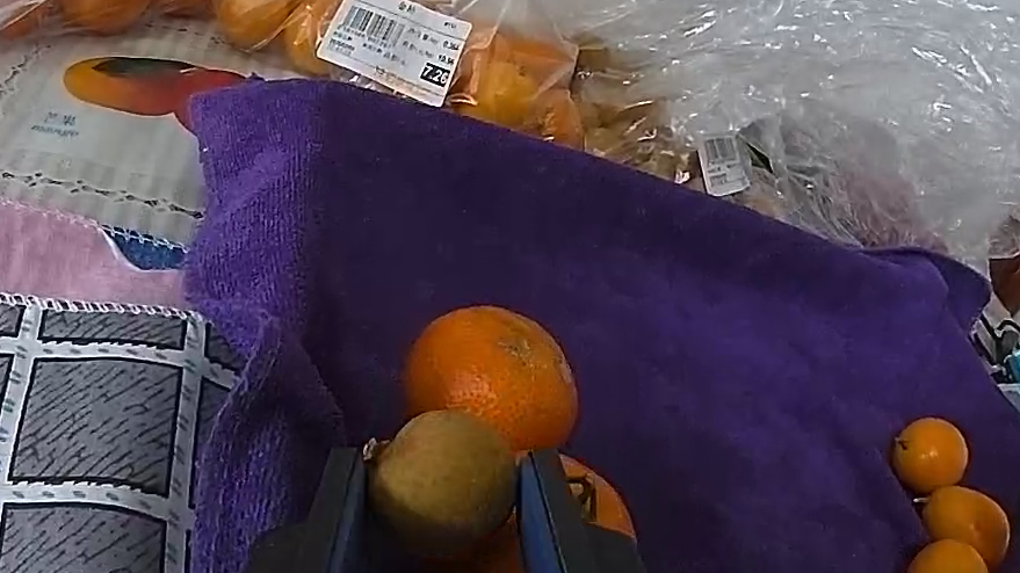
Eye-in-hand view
What's the camera's distance to the purple towel at [687, 319]? Use mm. -> 253 millimetres
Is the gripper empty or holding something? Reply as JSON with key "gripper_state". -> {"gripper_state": "holding something"}
How wide do my fingers need to spread to hold the small greenish-brown fruit at [443, 487]? Use mm. -> 23 millimetres
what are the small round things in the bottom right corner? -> small orange fruits, like kumquats
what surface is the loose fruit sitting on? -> a purple cloth
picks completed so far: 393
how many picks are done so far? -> 393 picks
